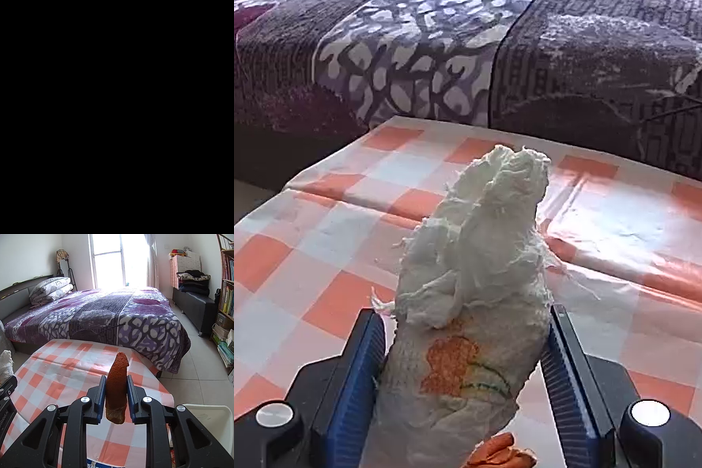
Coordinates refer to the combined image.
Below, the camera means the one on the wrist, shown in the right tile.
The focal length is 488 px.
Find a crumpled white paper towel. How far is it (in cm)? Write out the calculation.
Pixel: (472, 304)
Edge pixels: (393, 309), (545, 342)
Apparent span = √((545 − 393)² + (342 − 309)²) = 156 px
Actual span ≈ 3.5 cm
Distance = focal length × actual span / apparent span = 488 × 3.5 / 156 = 10.9 cm
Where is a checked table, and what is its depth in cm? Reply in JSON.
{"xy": [636, 248], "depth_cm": 36.6}
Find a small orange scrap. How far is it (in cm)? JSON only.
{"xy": [496, 466], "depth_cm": 23.5}
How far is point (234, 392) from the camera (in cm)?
30.4
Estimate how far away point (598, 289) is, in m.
0.34
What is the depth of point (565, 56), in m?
0.51
